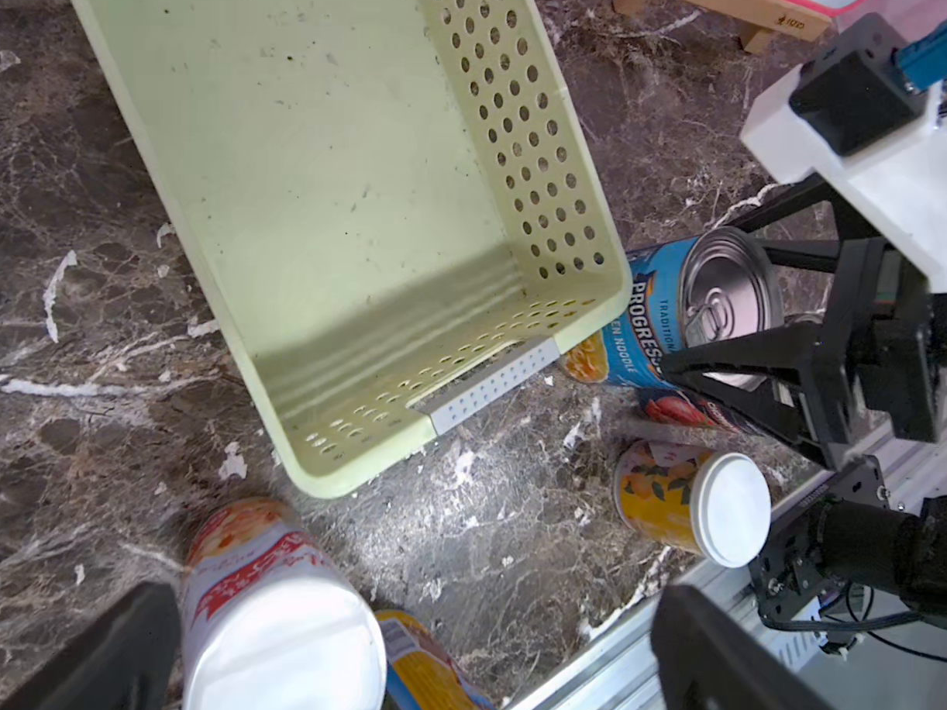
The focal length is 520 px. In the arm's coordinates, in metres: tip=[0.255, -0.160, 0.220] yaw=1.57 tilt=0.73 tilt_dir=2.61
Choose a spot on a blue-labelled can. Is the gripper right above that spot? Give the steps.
Blue-labelled can: at (707, 292)
Spot straight below the gripper: (256, 469)
Gap right in the picture ≈ 0.212 m
Gap up in the picture ≈ 0.086 m
Picture right, in the arm's axes = (cos(yaw), sin(yaw)) = (cos(1.57), sin(1.57)) = (0.001, 1.000)
Picture up, in the arm's axes = (-sin(yaw), cos(yaw)) = (-1.000, 0.001)
Move = gap right × picture right + gap up × picture up = 0.212 × (0.001, 1.000) + 0.086 × (-1.000, 0.001) = (-0.086, 0.212) m
New position = tip + move = (0.255, -0.160) + (-0.086, 0.212) = (0.169, 0.052) m
Distance to move = √((-0.086)² + 0.212²) = 0.229 m
Lined up (within 0.02 m)? 0.229 ≥ 0.02, so no
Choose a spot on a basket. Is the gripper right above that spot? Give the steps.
Basket: at (304, 1)
Spot straight below the gripper: (256, 469)
Gap right in the picture ≈ 0.015 m
Gap up in the picture ≈ 0.254 m
Picture right, in the arm's axes = (cos(yaw), sin(yaw)) = (cos(1.57), sin(1.57)) = (0.001, 1.000)
Picture up, in the arm's axes = (-sin(yaw), cos(yaw)) = (-1.000, 0.001)
Move = gap right × picture right + gap up × picture up = 0.015 × (0.001, 1.000) + 0.254 × (-1.000, 0.001) = (-0.254, 0.015) m
New position = tip + move = (0.255, -0.160) + (-0.254, 0.015) = (0.001, -0.145) m
Distance to move = √((-0.254)² + 0.015²) = 0.254 m
Lined up (within 0.02 m)? 0.254 ≥ 0.02, so no
